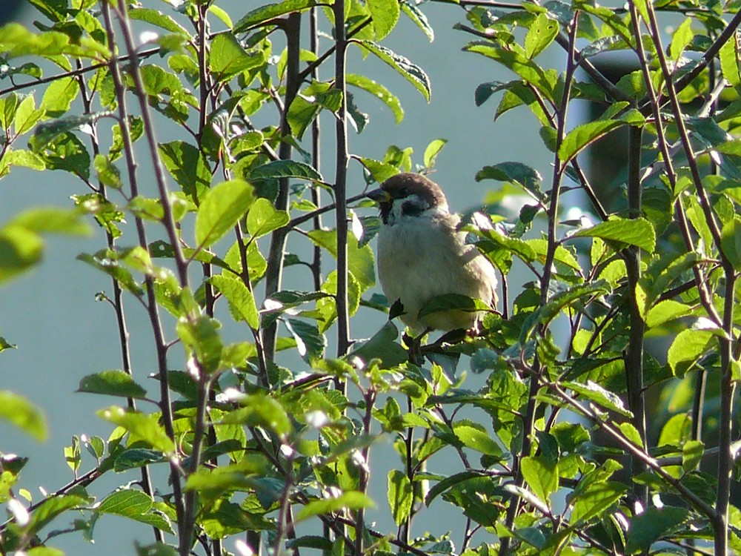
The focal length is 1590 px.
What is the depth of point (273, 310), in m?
0.622
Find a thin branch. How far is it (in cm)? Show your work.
Position in the image: (284, 181)
Edges: (269, 359), (296, 12)
Span in the image = sqrt((296 - 269)^2 + (359 - 12)^2) = 348 px
Real span: about 15.9 cm
Distance from the camera = focal length * real span / span in the image = 1590 * 15.9 / 348 = 72.6 cm
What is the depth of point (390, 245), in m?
0.957
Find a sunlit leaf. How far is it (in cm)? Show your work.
Position in the image: (401, 67)
Edges: (359, 39), (431, 89)
Span in the image = sqrt((431 - 359)^2 + (89 - 39)^2) = 88 px
Real span: about 3.8 cm
Distance from the camera = focal length * real span / span in the image = 1590 * 3.8 / 88 = 68.7 cm
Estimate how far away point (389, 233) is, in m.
0.964
